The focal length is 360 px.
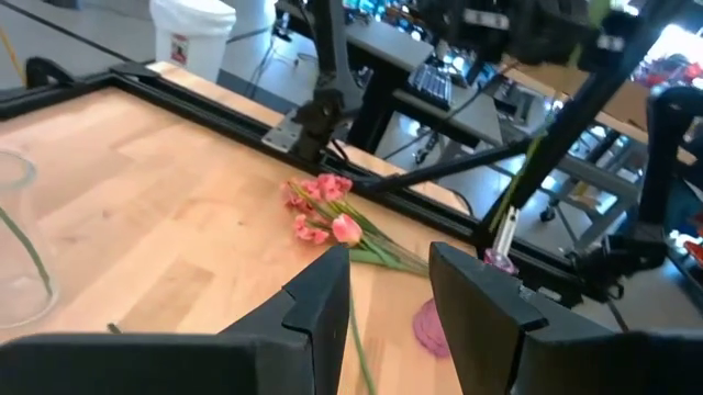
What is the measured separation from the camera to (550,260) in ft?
2.43

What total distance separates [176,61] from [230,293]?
253.5cm

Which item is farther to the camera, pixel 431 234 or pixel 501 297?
pixel 431 234

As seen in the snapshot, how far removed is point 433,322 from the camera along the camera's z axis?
467mm

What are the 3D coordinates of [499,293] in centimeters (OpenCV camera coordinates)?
(2.9, 1.9, 7.1)

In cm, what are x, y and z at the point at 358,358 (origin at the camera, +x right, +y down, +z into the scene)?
(0.5, 18.0, 40.7)

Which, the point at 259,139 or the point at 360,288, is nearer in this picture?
the point at 360,288

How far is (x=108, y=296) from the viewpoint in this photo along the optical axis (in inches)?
13.83

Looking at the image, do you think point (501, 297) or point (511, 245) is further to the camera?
point (511, 245)

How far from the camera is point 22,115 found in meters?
0.50

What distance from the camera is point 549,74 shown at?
249.0 cm

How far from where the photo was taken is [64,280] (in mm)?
347

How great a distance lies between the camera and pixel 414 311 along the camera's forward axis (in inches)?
19.68

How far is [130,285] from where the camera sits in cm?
36.9

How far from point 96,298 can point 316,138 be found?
406 mm

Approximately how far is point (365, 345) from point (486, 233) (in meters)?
0.38

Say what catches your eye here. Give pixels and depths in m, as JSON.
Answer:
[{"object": "pink disc", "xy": [431, 327], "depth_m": 0.463}]

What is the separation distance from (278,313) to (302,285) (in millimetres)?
11
